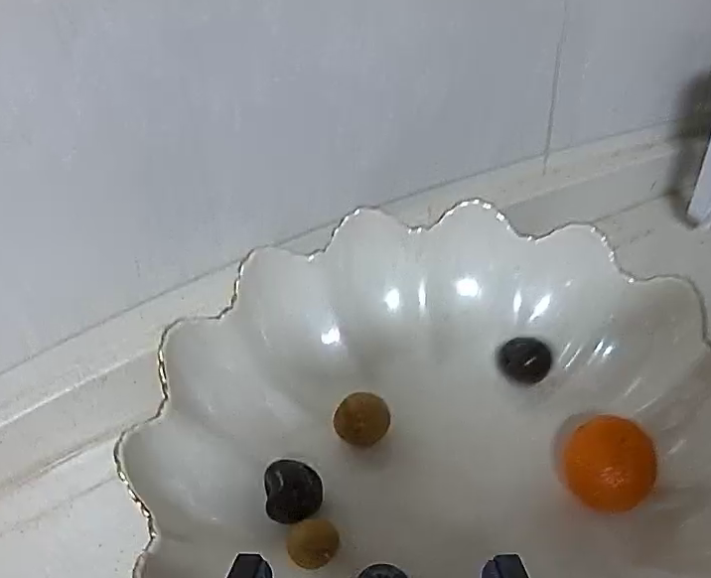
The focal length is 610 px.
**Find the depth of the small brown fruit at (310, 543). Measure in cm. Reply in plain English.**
In this image, the depth of the small brown fruit at (310, 543) is roughly 24.2 cm.

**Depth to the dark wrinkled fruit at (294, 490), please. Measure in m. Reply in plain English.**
The camera sees the dark wrinkled fruit at (294, 490) at a depth of 0.258 m.

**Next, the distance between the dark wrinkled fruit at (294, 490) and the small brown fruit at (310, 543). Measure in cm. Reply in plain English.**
The straight-line distance between the dark wrinkled fruit at (294, 490) and the small brown fruit at (310, 543) is 2.6 cm.

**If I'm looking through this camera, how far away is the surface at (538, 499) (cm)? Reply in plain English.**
The range from the camera to the surface at (538, 499) is 26.8 cm.

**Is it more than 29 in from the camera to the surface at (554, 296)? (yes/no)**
no

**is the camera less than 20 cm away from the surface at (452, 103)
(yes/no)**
no

